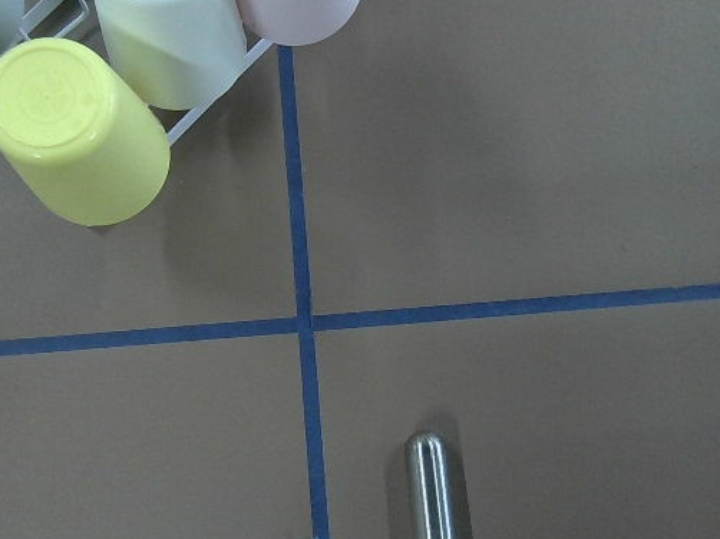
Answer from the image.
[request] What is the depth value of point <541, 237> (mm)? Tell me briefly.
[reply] The range from the camera to point <541, 237> is 431 mm.
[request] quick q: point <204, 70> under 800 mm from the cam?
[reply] yes
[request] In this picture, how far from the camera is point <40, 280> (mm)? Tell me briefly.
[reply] Along the camera's viewing axis, point <40, 280> is 417 mm out.
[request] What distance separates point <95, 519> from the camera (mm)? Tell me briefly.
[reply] From the lens, point <95, 519> is about 398 mm away.
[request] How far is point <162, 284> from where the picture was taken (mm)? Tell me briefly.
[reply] Measured from the camera, point <162, 284> is 419 mm away.
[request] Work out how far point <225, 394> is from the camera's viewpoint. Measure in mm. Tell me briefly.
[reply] The camera is separated from point <225, 394> by 411 mm.
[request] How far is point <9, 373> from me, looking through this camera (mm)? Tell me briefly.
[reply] Looking through the camera, point <9, 373> is about 408 mm away.
